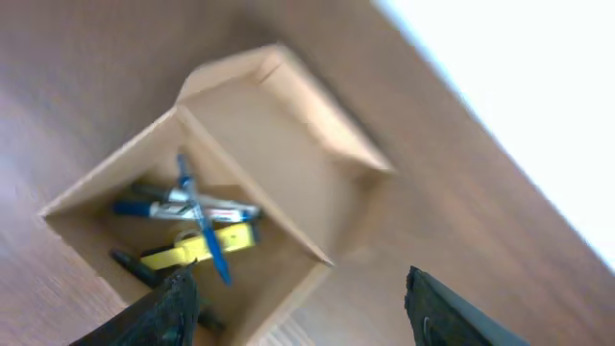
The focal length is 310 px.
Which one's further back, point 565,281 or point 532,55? point 565,281
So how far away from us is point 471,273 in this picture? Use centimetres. It's roughly 42.8 centimetres from the lens.
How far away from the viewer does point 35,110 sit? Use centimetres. Point 35,110 sits about 32.7 centimetres away.
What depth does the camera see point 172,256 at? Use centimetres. About 31.1 centimetres.
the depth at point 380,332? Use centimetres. 38.8 centimetres or so.
